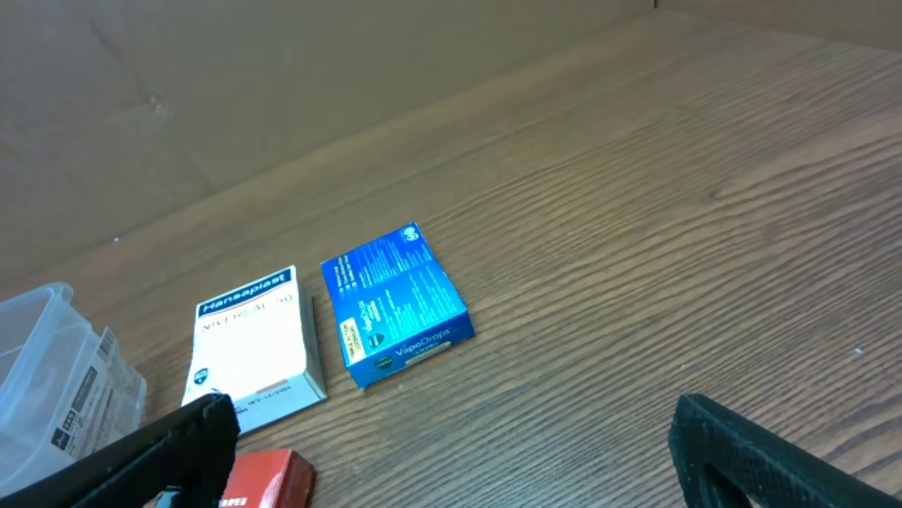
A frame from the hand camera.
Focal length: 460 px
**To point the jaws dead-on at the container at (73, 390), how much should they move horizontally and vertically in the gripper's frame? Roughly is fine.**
22 centimetres left, 12 centimetres down

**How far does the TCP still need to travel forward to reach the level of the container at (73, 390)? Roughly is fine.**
14 centimetres

